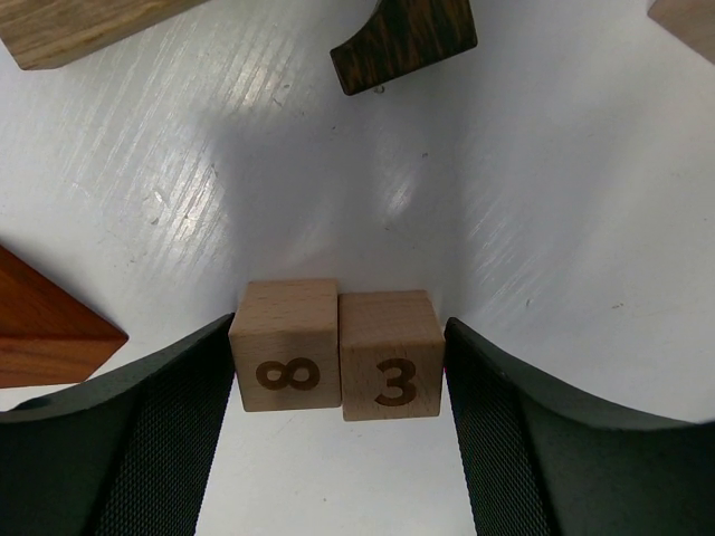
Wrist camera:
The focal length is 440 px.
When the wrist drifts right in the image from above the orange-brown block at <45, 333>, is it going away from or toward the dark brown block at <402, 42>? Toward
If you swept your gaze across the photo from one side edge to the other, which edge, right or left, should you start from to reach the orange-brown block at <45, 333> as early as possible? Left
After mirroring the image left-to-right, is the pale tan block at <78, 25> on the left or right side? Right
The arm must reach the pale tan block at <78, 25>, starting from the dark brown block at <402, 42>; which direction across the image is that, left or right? Left
